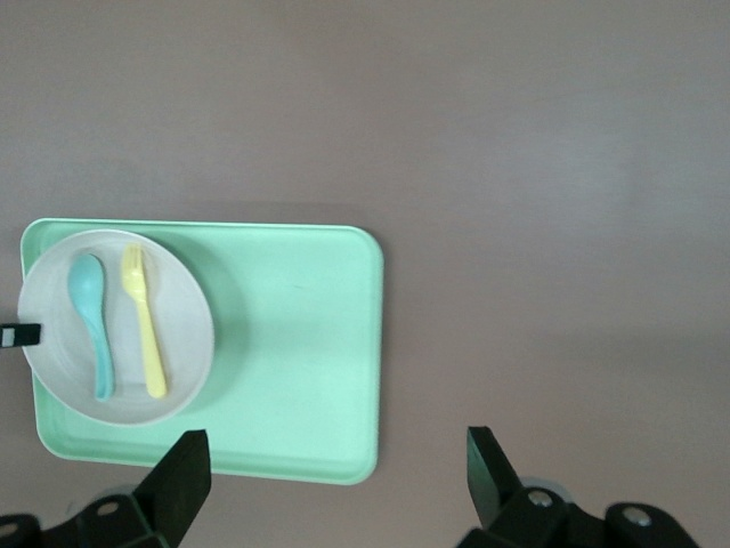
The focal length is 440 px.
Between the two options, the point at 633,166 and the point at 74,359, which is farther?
the point at 74,359

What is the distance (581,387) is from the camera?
421 mm

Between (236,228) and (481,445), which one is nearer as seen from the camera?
(481,445)

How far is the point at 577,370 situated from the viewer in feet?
1.376

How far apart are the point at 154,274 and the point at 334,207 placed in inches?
7.68

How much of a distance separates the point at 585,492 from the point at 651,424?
9.4 centimetres

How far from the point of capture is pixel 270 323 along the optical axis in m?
0.445

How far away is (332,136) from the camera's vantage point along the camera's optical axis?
0.413 meters

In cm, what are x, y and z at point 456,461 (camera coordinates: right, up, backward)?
(9.0, -18.9, -44.7)

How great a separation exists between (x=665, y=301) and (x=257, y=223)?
39.0cm

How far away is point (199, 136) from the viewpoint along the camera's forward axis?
427mm

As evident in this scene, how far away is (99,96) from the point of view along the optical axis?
1.418 feet

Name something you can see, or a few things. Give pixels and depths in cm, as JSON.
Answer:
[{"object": "tray", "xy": [295, 343], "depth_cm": 44.5}, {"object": "plate", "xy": [177, 308], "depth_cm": 44.8}]

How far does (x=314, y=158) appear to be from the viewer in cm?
41.8

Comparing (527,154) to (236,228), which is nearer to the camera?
(527,154)

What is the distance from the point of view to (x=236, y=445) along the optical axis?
0.470m

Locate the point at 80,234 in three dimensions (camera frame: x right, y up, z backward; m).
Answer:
(-0.278, 0.040, -0.424)

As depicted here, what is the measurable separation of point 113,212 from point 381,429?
0.353 metres
